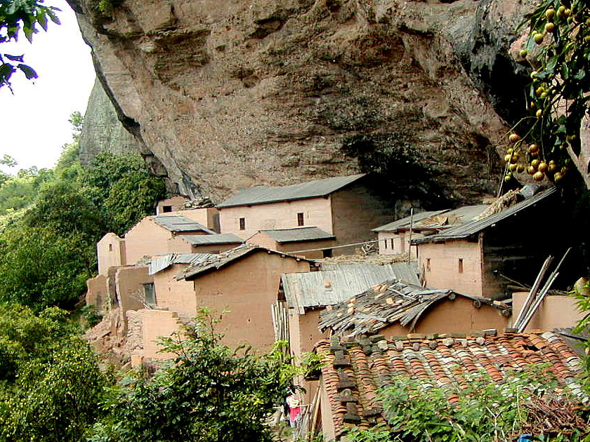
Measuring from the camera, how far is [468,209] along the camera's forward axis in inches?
755

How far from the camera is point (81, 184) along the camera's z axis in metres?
38.0

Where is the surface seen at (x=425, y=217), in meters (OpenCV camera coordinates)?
(3.95, -0.12, 20.04)

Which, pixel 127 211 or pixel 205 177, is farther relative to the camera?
pixel 127 211

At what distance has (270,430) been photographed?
284 inches

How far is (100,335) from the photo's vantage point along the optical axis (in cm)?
2177

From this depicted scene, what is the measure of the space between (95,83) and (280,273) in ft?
107

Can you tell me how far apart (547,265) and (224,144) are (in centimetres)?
1644

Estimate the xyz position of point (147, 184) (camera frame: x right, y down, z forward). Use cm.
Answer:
(-788, -193, 3542)

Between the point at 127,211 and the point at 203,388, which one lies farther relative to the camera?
the point at 127,211

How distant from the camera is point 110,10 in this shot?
77.7ft

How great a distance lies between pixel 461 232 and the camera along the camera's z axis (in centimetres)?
1269

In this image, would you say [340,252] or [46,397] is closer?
[46,397]

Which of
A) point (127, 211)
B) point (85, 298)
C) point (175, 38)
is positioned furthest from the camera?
point (127, 211)

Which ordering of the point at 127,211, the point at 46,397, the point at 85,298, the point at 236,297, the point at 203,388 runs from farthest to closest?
1. the point at 127,211
2. the point at 85,298
3. the point at 236,297
4. the point at 46,397
5. the point at 203,388

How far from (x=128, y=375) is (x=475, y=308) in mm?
5243

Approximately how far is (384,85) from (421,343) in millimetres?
12498

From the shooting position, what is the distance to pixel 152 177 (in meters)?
35.8

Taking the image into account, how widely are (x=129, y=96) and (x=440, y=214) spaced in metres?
16.0

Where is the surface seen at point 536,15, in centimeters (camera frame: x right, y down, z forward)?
(177, -151, 484)

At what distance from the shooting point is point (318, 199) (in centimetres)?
2360

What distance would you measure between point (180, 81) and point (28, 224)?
39.6 ft

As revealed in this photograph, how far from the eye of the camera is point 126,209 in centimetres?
3472
